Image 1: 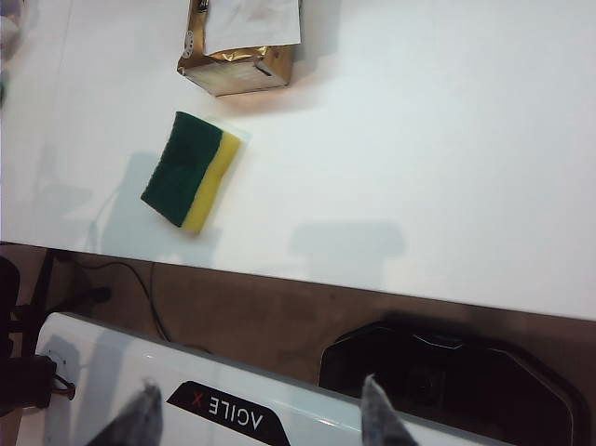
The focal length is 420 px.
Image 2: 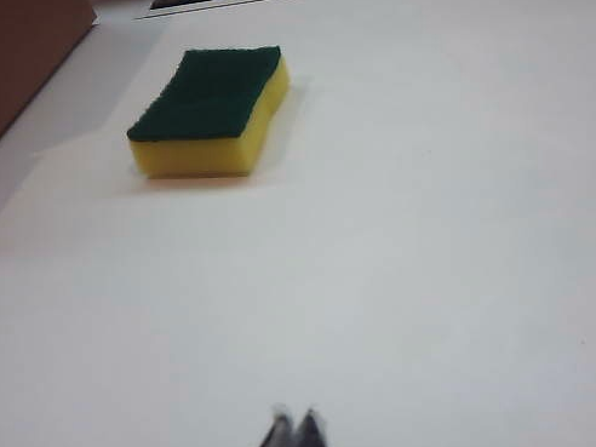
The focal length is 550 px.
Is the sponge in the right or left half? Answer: left
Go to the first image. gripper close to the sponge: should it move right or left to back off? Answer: right
